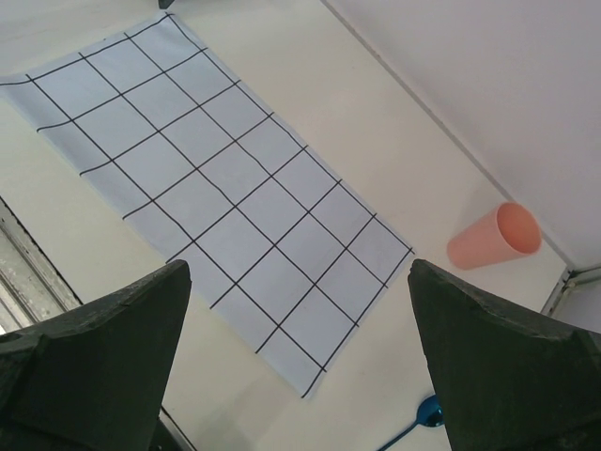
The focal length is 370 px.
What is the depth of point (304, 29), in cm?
74.8
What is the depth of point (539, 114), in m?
0.650
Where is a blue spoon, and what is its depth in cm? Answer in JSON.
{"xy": [428, 417], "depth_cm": 50.9}
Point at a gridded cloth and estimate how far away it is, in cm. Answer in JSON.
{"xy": [220, 185], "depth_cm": 55.4}
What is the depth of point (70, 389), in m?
0.072
